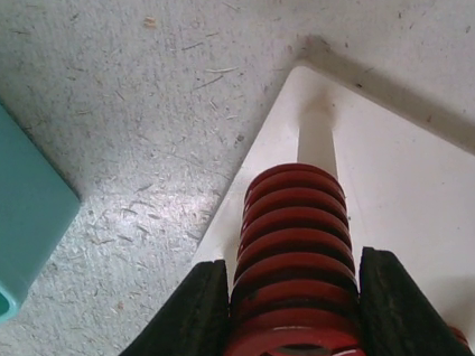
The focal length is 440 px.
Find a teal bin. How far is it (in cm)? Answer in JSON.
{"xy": [0, 206], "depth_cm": 18.0}
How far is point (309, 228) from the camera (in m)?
0.100
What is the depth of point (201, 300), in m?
0.072
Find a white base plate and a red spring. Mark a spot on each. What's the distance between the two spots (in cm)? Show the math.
White base plate: pixel (428, 202), depth: about 20.5 cm
Red spring: pixel (294, 342), depth: about 8.2 cm
Offset in the image plane: about 6.7 cm
Depth offset = 20.5 - 8.2 = 12.3 cm
Distance = sqrt(offset in the image plane^2 + depth offset^2) = sqrt(6.7^2 + 12.3^2) = 14.0 cm
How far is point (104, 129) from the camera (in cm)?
21.4
